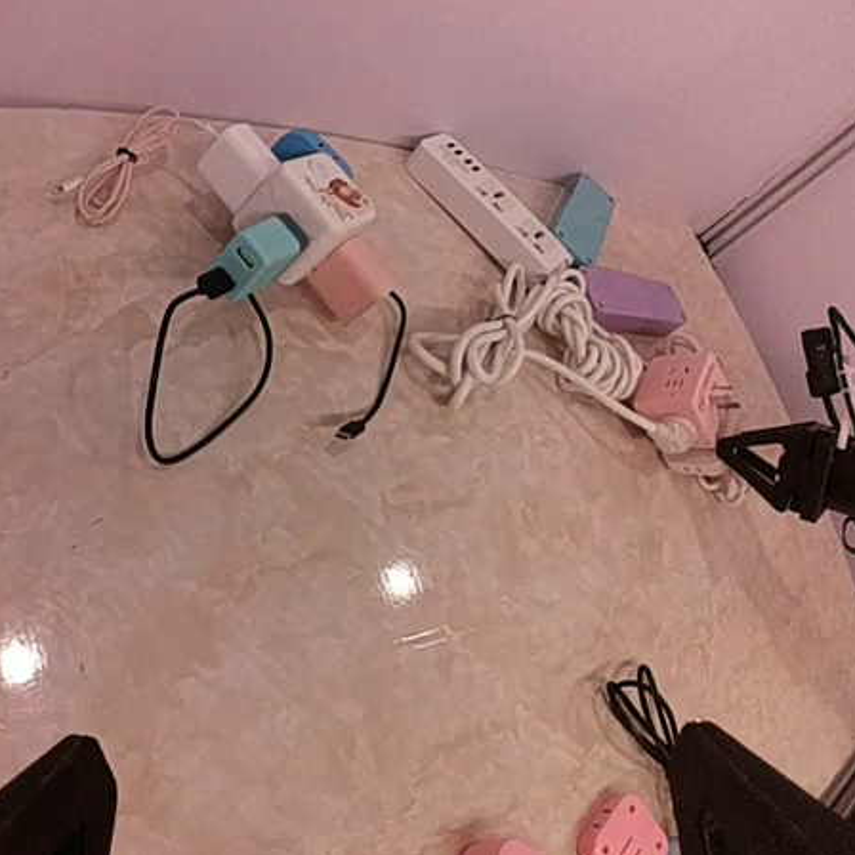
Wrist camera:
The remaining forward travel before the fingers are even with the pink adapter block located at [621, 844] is 14.3cm.
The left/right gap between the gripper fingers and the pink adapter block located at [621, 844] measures 15.2cm right.
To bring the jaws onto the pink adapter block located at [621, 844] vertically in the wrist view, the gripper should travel 29.8cm down.
